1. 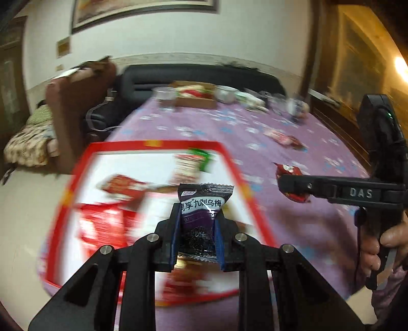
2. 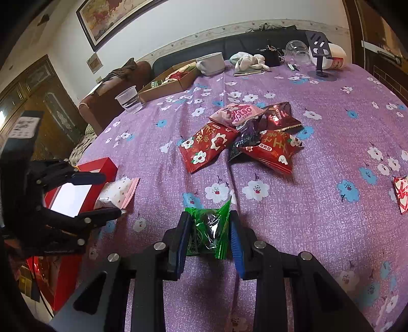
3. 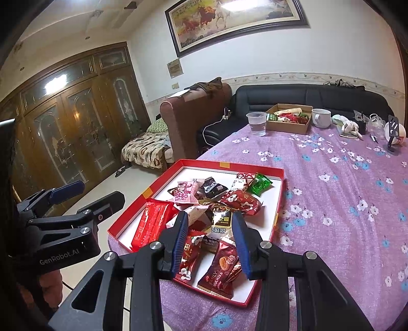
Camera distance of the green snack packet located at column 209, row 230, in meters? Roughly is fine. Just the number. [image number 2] 0.1
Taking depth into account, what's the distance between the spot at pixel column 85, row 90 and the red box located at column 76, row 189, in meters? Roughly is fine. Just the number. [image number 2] 3.0
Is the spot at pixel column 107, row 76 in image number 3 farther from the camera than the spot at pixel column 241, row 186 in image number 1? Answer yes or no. yes
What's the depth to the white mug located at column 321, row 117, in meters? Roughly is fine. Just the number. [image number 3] 0.4
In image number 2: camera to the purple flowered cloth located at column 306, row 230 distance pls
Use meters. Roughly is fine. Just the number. 0.1
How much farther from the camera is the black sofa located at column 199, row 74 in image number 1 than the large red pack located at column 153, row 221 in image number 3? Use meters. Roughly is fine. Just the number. 1.2
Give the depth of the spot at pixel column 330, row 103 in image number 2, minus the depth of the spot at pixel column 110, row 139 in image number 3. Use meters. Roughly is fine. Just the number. -2.4
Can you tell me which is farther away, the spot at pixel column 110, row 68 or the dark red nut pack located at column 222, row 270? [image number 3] spot at pixel column 110, row 68
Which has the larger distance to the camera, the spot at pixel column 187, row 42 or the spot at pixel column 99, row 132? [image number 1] spot at pixel column 187, row 42
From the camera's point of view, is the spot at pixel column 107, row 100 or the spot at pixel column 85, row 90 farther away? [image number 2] spot at pixel column 85, row 90
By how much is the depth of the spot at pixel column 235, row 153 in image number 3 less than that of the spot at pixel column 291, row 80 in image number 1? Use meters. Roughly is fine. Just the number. 1.1
